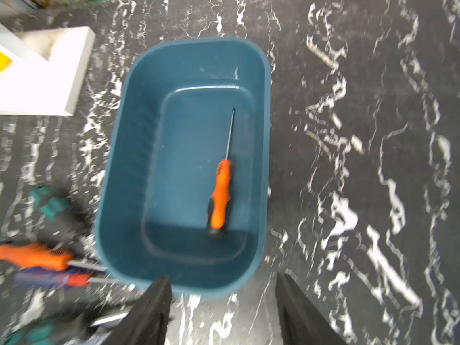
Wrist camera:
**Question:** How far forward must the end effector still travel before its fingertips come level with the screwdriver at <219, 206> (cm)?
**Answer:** 11.8 centimeters

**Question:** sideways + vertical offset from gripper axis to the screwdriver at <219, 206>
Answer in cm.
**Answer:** Left: 0.7 centimeters, down: 4.0 centimeters

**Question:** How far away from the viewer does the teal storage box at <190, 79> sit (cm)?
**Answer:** 28.2 centimeters

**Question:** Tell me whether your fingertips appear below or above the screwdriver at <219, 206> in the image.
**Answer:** Below

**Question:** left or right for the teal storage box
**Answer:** Left

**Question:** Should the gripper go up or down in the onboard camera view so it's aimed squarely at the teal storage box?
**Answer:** Up

